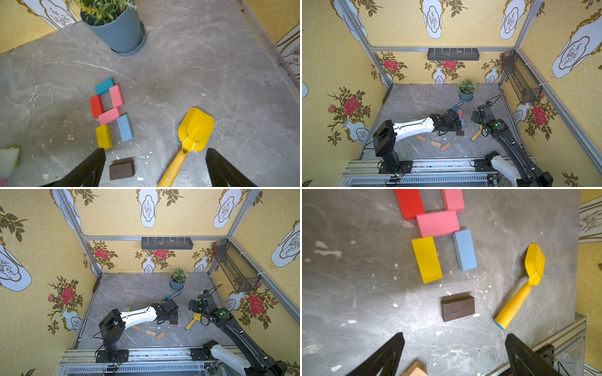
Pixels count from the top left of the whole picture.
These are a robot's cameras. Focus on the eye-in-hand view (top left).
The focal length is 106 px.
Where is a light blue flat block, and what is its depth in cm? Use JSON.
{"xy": [125, 127], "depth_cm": 28.2}
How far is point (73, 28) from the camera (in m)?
0.445
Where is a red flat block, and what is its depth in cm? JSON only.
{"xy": [96, 106], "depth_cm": 31.4}
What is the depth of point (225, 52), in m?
0.300
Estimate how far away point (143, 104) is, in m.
0.305
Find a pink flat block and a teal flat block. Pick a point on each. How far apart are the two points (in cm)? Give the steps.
Pink flat block: at (116, 96), depth ≈ 31.1 cm
Teal flat block: at (104, 86), depth ≈ 32.7 cm
Offset in the image plane ≈ 5.2 cm
Depth offset = 32.7 − 31.1 = 1.6 cm
Total distance = √(offset in the image plane² + depth offset²) = √(5.2² + 1.6²) = 5.4 cm
